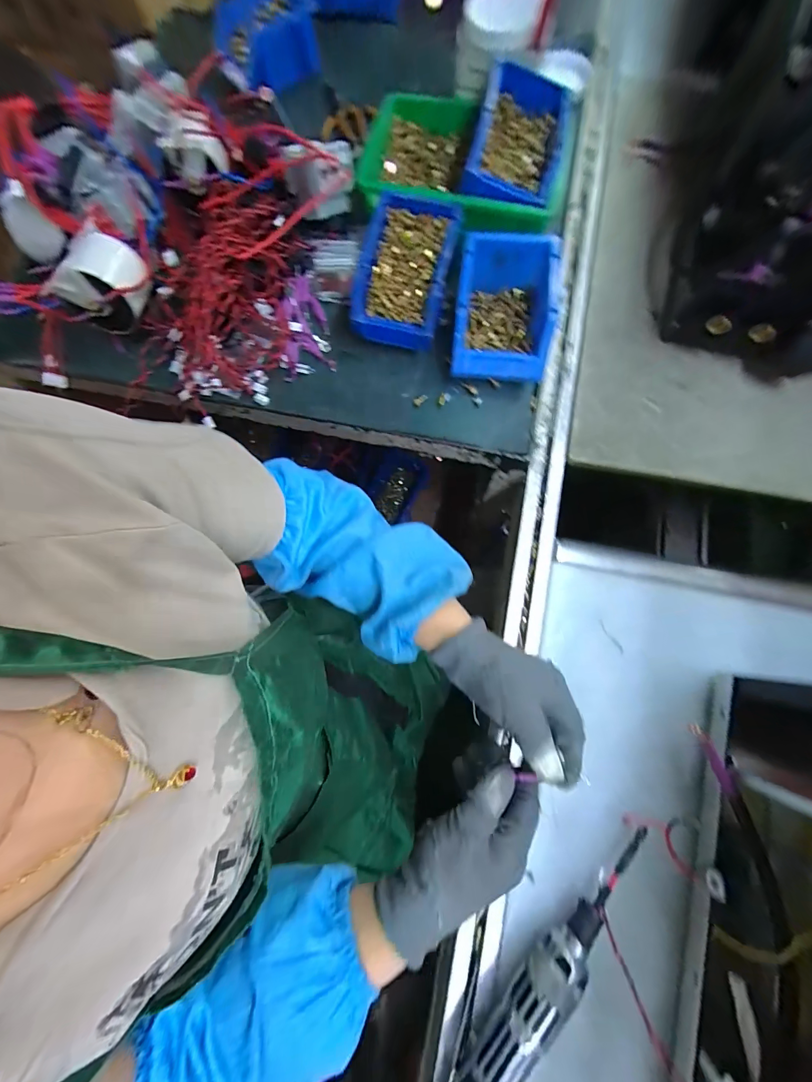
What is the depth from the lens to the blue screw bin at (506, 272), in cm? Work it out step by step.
Opposite edges: (505, 233), (505, 381)
Real span across the line of sight ≈ 18.2 cm
Span in the image = 381 − 233 = 148 px
Focal length ≈ 370 px
Distance from the camera = focal length × real span / span in the image = 370 × 18.2 / 148 = 45.5 cm
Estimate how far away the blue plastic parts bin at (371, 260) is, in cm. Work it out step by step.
Opposite edges: (421, 199), (386, 346)
Real span across the line of sight ≈ 19.1 cm
Span in the image = √((421 − 386)² + (346 − 199)²) = 151 px
Distance from the camera = focal length × real span / span in the image = 370 × 19.1 / 151 = 46.8 cm
